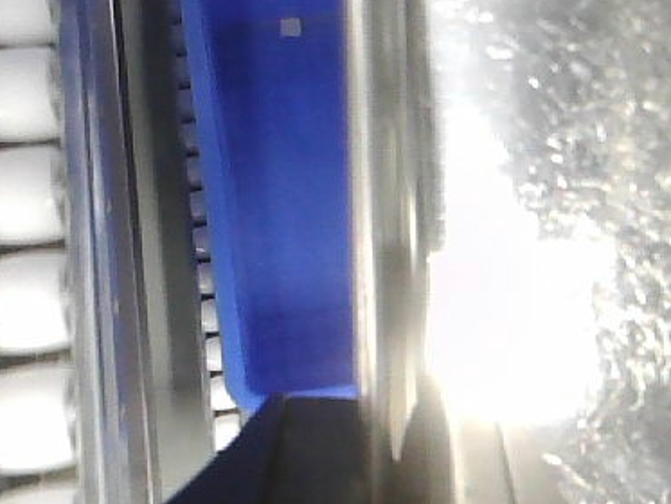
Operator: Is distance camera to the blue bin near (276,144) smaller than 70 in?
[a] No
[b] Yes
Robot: [b]
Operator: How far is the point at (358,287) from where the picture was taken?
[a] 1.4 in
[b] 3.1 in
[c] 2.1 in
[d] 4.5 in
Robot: [d]
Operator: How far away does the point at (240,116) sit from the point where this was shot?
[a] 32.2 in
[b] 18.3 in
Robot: [a]
